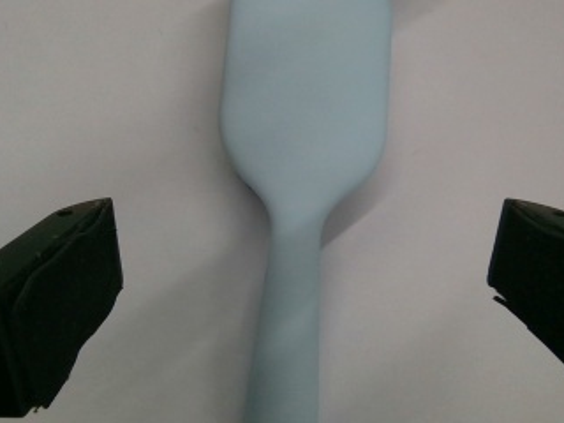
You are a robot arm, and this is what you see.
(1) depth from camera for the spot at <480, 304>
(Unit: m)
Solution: 0.187 m
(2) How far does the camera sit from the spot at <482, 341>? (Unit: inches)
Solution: 7.2 in
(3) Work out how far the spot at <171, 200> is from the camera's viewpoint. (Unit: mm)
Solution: 175 mm
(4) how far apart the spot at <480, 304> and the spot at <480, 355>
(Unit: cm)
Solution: 2.4 cm
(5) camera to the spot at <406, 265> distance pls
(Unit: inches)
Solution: 7.3 in
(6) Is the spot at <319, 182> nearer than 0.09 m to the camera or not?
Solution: No
